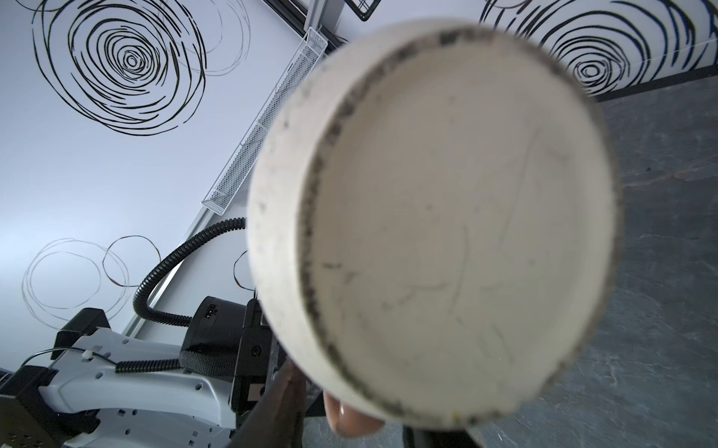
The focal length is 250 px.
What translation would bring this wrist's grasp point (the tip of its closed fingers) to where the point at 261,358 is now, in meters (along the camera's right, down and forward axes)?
(-0.059, 0.035, 0.074)

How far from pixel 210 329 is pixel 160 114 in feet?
1.931

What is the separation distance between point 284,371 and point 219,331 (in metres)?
0.174

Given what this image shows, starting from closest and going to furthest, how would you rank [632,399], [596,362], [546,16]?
[632,399] → [596,362] → [546,16]

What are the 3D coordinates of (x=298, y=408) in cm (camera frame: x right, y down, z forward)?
(-1.7, 5.7, 8.1)

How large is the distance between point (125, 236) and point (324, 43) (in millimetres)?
639

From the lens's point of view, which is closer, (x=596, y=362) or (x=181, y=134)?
(x=596, y=362)

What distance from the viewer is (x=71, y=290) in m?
0.575

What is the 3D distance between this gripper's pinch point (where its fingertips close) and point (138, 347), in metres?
0.294

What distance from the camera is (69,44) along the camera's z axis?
0.522 metres

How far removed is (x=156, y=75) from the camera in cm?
57.4

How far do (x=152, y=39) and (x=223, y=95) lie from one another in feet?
0.559

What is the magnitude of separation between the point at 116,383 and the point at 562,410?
41.7cm

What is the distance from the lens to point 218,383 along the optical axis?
0.826 ft

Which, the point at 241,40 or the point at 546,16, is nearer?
the point at 546,16

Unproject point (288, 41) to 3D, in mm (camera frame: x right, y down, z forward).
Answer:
(-160, -438, 645)

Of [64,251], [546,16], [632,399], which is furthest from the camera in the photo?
[64,251]

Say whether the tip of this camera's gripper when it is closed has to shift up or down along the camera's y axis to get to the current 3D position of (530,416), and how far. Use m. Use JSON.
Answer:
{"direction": "down", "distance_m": 0.122}

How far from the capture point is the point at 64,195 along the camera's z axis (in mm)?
551

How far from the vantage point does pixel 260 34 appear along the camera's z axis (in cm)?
62.7

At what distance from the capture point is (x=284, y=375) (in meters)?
0.078

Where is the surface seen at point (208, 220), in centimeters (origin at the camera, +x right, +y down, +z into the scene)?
(-35.3, -0.5, 62.4)

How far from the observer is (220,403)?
0.250m

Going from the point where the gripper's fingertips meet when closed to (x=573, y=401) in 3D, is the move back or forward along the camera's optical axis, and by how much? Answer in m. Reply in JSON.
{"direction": "forward", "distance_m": 0.124}

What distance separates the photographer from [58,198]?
1.798 feet

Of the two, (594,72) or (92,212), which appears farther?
(92,212)

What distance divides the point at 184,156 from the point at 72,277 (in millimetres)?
357
